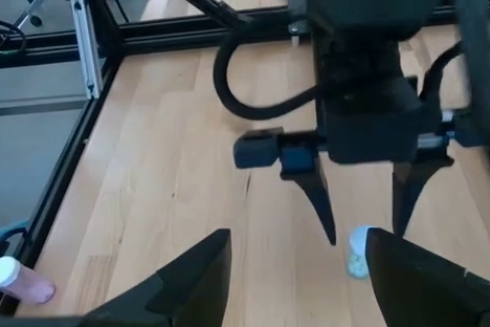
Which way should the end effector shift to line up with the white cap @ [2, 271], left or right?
Left.
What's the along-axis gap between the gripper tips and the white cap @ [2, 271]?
Around 15.2cm.
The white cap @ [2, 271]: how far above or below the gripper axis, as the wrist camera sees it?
Down: 12.1cm.
